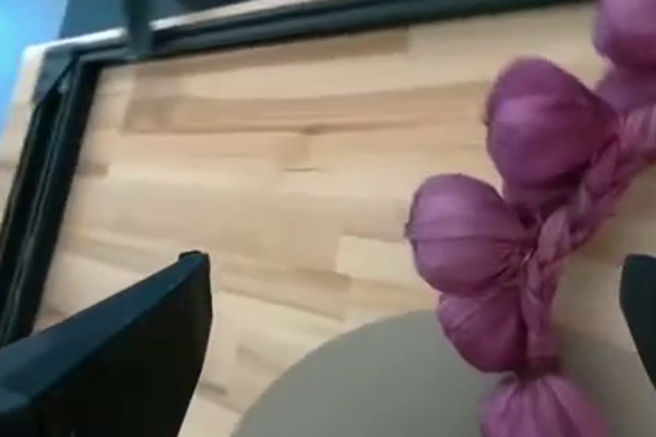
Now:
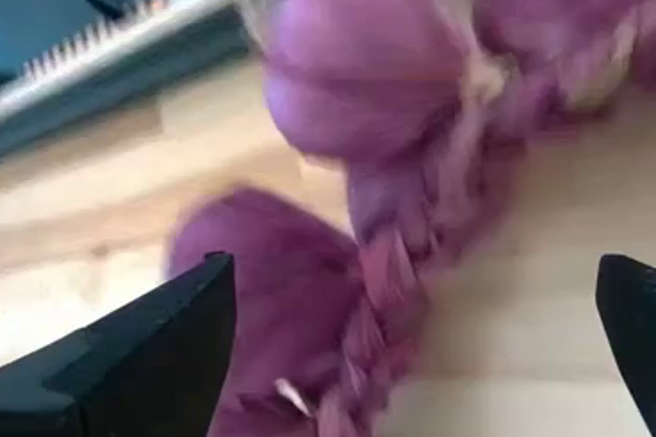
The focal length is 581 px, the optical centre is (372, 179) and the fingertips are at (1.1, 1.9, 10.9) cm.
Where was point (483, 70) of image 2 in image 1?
out of view
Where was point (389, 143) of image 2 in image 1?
out of view
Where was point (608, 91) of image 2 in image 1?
out of view
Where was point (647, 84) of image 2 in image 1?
out of view
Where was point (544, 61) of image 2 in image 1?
out of view
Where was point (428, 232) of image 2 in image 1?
out of view
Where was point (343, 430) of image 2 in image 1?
[560, 237]
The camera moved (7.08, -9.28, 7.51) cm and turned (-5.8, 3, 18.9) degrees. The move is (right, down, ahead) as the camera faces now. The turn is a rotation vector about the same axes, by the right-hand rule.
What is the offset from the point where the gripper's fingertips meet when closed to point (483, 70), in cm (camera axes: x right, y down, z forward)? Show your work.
In image 1: out of view, so can't triangulate
Depth by eye ≈ 12.8 cm
Right of the camera = (x - centre x) * depth / focal length = (483 - 372) * 12.8 / 581 = 2.4 cm
Down from the camera = (y - centre y) * depth / focal length = (70 - 179) * 12.8 / 581 = -2.4 cm
From the fingertips = (right, down, depth) - fingertips = (2.4, -2.4, 12.8) - (1.1, 1.9, 10.9) = (1.3, -4.3, 1.9) cm
Between the fingers? no
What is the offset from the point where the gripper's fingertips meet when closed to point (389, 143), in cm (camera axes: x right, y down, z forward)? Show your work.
In image 1: out of view, so can't triangulate
Depth by eye ≈ 13.5 cm
Right of the camera = (x - centre x) * depth / focal length = (389 - 372) * 13.5 / 581 = 0.4 cm
Down from the camera = (y - centre y) * depth / focal length = (143 - 179) * 13.5 / 581 = -0.8 cm
From the fingertips = (right, down, depth) - fingertips = (0.4, -0.8, 13.5) - (1.1, 1.9, 10.9) = (-0.7, -2.7, 2.6) cm
Between the fingers? no
